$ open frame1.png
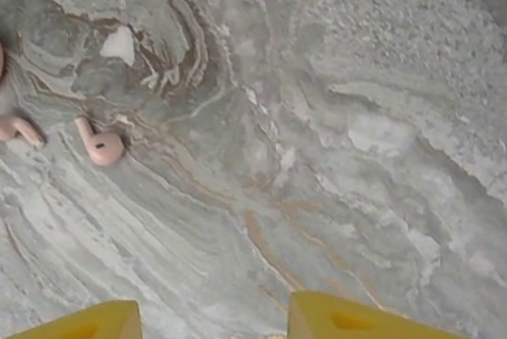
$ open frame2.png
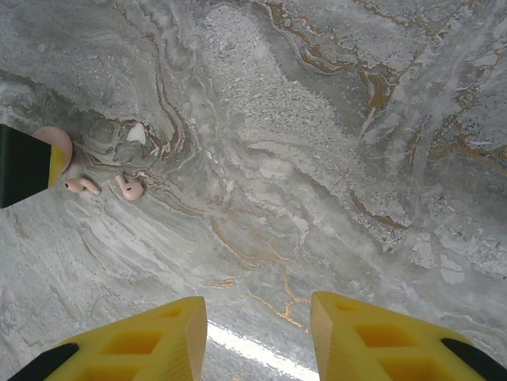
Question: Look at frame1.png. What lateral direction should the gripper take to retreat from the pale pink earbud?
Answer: Right

